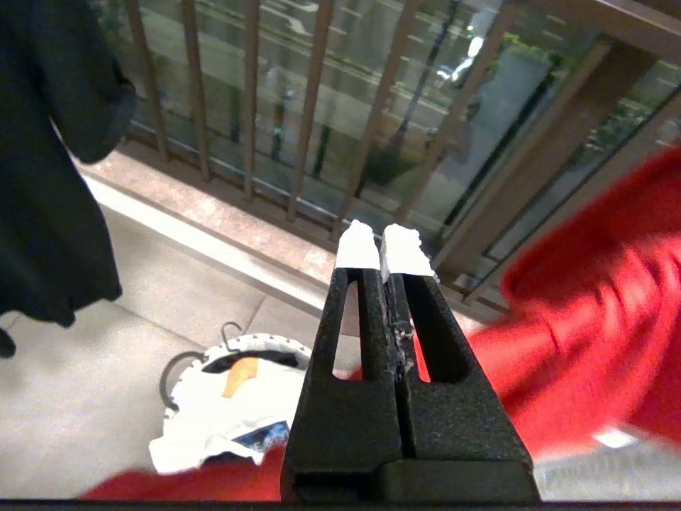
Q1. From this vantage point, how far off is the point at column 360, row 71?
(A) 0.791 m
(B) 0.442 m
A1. A

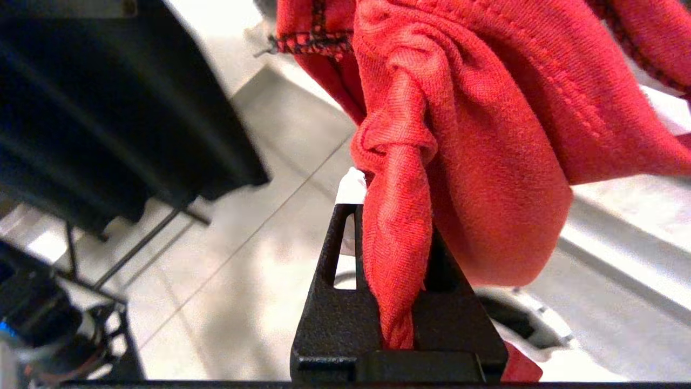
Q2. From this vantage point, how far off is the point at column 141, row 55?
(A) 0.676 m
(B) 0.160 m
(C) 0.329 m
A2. C

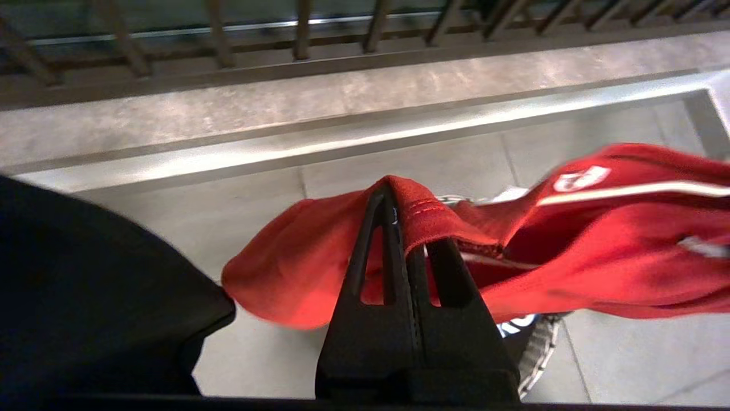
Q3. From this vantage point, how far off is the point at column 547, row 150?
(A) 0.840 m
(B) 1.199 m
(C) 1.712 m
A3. B

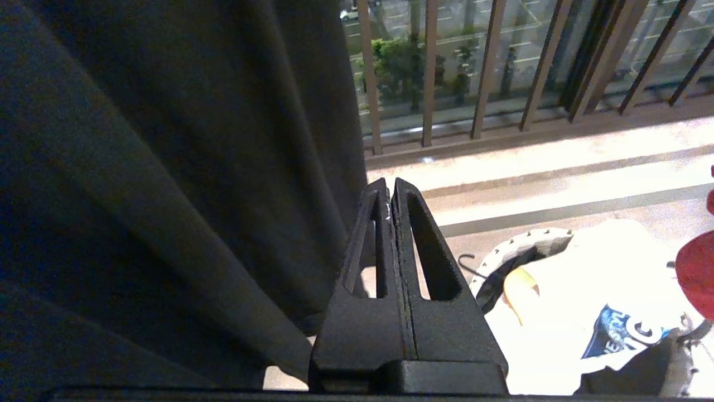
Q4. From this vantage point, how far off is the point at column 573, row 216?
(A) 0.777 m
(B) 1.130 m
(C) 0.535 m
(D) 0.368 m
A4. B

